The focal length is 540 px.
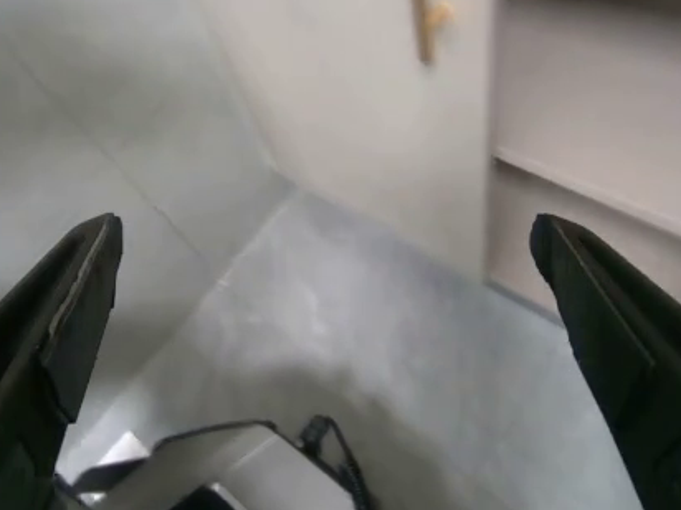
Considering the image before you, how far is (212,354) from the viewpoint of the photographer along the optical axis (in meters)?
1.013

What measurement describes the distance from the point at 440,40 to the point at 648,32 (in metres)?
0.363

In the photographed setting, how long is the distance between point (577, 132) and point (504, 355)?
16.02 inches

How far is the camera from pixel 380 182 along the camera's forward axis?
2.096 ft

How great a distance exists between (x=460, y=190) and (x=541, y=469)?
0.468m

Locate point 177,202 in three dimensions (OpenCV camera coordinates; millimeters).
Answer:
(-249, -81, 811)

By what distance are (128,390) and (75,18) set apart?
70.5 centimetres

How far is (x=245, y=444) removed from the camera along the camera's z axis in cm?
69.8

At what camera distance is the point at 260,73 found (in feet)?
2.083

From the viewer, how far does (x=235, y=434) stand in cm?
70.8

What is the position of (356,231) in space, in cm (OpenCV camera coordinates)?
(2.9, -4.4, 103.0)

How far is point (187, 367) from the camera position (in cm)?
101.6

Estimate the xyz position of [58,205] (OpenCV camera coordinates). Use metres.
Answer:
(-0.359, -0.063, 0.661)

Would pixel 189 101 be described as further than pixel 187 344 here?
No

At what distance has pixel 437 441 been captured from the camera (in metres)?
0.844

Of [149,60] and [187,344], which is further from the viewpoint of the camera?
[187,344]

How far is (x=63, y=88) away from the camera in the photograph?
58.6 cm

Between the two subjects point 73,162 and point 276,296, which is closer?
point 73,162

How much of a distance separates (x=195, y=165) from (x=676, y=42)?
0.618 meters

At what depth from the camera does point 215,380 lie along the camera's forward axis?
989mm

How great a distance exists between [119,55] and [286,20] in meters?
0.241
